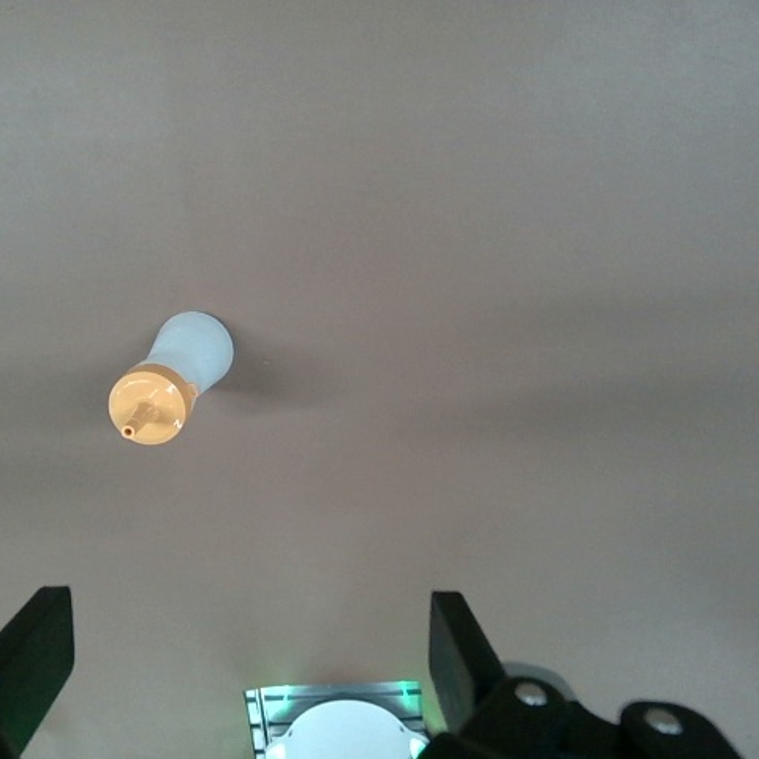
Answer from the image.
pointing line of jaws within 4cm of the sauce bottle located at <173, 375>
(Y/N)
N
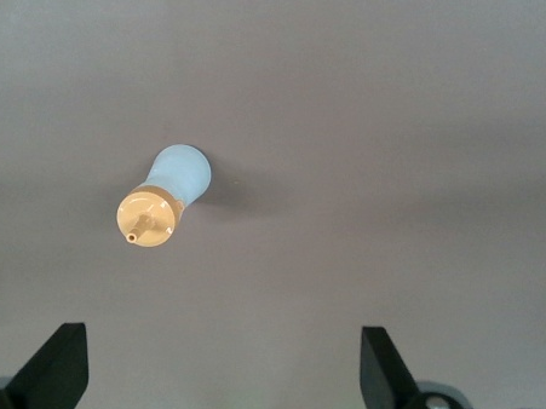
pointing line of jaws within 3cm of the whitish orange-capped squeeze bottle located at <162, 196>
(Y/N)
N
